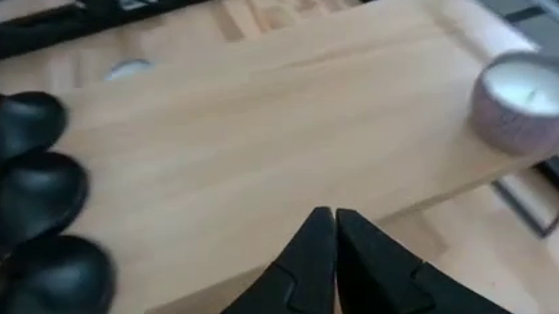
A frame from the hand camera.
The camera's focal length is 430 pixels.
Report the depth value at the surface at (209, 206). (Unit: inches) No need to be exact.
Its depth is about 10 in.
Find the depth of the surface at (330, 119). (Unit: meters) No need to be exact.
0.29 m.
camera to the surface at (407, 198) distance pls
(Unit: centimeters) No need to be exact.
It's about 24 cm away.
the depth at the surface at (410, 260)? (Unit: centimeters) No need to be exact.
Depth: 8 cm.
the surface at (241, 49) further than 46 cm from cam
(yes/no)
no
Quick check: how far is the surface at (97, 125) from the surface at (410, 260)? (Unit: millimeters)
About 277 mm.
